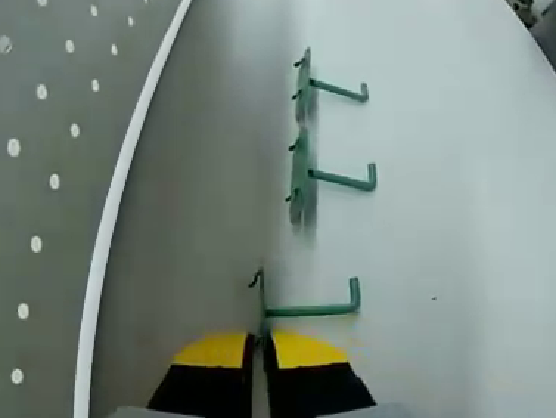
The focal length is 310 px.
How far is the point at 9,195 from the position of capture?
74 millimetres

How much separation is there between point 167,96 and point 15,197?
121 millimetres

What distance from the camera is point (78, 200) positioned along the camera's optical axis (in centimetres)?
11.6

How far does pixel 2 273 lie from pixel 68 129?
6.4 cm

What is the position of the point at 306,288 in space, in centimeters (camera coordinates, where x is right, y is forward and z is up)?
(1.2, 13.4, -3.5)

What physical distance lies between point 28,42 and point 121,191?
0.094m

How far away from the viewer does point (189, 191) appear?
0.152m

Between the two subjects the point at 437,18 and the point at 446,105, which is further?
the point at 437,18

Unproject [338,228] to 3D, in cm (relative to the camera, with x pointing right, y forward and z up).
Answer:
(2.8, 14.4, -0.9)

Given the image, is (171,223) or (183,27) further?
(183,27)

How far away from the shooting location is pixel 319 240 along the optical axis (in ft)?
0.466

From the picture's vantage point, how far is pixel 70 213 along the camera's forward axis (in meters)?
0.110

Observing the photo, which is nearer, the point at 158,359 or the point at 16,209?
the point at 16,209

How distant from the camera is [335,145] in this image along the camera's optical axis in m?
0.160

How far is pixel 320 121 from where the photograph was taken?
16.6cm

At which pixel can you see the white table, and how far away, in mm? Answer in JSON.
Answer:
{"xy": [474, 211], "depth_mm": 145}

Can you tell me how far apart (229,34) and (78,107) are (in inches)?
5.18

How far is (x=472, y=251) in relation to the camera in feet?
0.448
